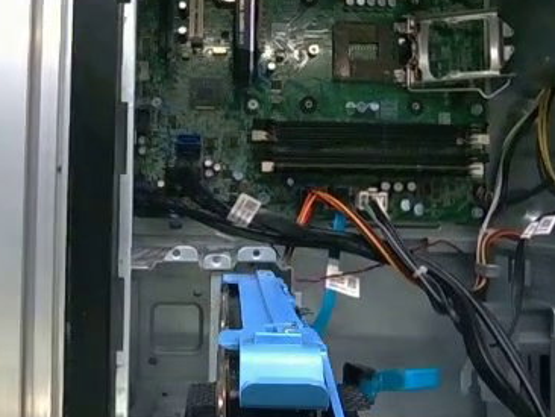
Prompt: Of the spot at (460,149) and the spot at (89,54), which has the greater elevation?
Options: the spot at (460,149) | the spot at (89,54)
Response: the spot at (89,54)

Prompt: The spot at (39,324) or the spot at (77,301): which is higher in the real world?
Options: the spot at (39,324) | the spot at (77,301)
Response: the spot at (77,301)

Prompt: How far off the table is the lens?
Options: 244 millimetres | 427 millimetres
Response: 427 millimetres

